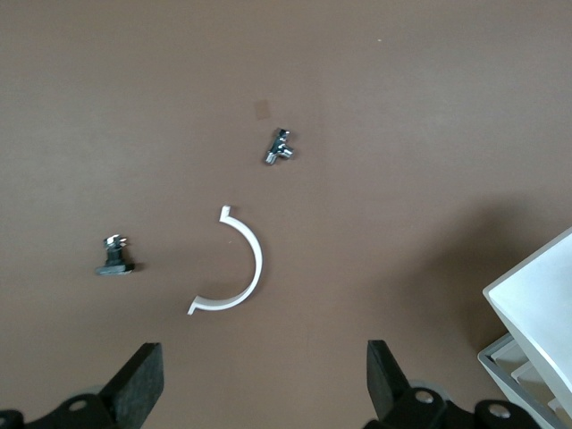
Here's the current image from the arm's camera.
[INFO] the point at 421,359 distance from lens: 61 centimetres
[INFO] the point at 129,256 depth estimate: 59 centimetres
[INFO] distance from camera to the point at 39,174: 58 centimetres
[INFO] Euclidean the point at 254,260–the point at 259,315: 10 centimetres
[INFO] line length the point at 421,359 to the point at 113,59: 73 centimetres
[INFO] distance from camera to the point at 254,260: 59 centimetres
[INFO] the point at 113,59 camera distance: 55 centimetres
